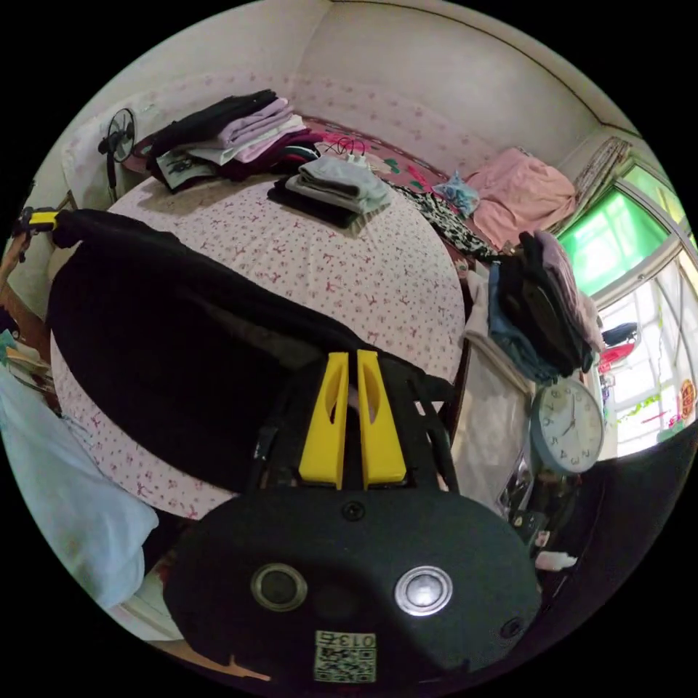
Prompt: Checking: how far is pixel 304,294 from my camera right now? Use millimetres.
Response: 384 millimetres

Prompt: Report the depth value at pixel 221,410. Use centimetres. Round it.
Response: 26 centimetres

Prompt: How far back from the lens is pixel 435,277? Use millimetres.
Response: 543 millimetres

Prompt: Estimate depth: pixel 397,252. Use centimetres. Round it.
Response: 52 centimetres

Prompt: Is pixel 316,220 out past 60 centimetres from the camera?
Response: No

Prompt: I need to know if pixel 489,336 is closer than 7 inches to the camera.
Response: No

